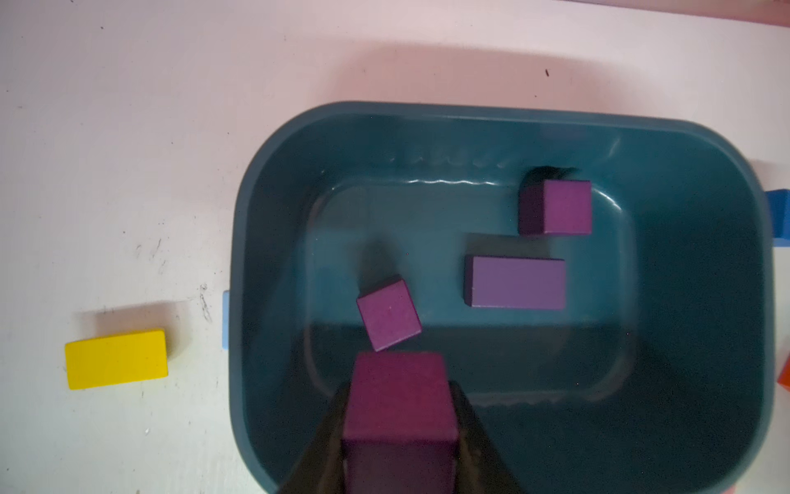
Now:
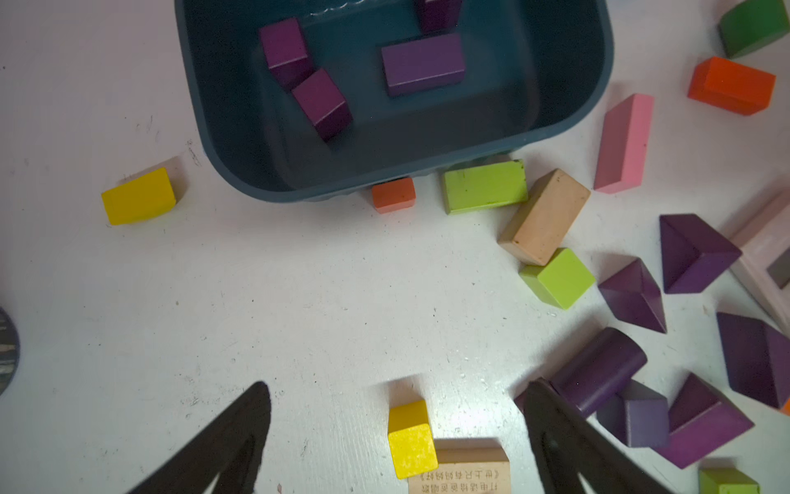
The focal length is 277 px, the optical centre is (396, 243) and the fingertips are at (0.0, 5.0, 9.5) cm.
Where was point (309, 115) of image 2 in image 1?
[371, 335]
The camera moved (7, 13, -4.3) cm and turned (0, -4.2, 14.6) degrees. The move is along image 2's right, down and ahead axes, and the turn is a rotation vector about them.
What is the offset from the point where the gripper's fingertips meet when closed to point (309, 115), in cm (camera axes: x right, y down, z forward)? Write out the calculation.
Match in image 1: (371, 335)
Lens distortion: small
Without the rotation = (371, 335) rotated by (0, 4.2, -14.6) degrees = (415, 336)
Disparity in y = 336 − 115 = 221 px
Pixels from centre = 336 − 243 = 93 px
Depth = (focal length × move down − pixels from centre × move ahead) / disparity = (277 × 13 − 93 × (-4.3)) / 221 = (3601 − (-399.9)) / 221 = 4000.9 / 221 = 18.1 cm
Right of the camera ≈ -5.7 cm
Down from the camera ≈ -7.9 cm
Offset = (right, down, depth) − fingertips = (-5.7, -7.9, 18.1) − (0.0, 5.0, 9.5) = (-5.7, -12.9, 8.6) cm
Between the fingers? no
